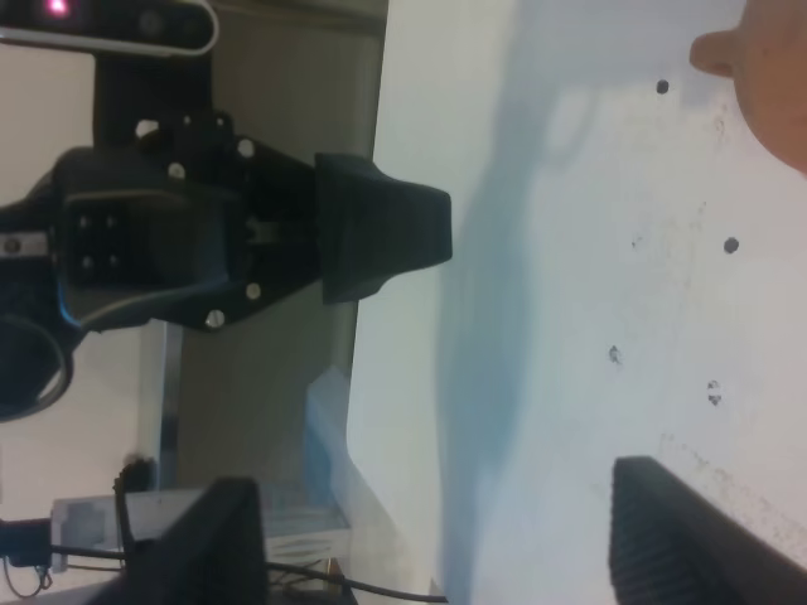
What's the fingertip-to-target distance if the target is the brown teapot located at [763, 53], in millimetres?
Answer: 233
